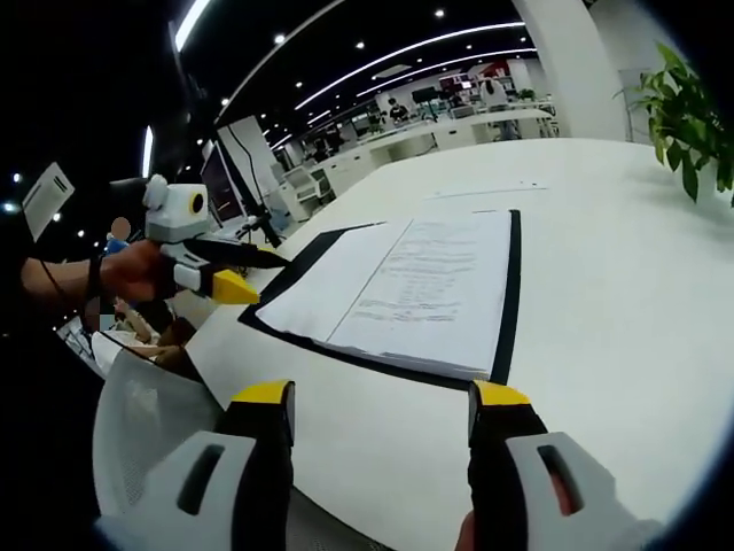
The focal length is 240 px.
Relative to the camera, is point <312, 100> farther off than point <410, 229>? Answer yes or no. yes
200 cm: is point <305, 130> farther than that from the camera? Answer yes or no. yes
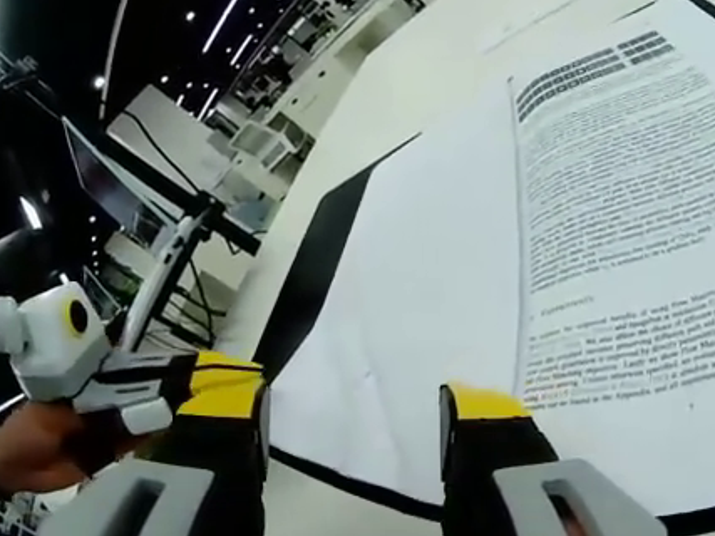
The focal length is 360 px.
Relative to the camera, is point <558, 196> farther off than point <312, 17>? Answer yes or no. no
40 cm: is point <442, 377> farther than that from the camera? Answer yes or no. no
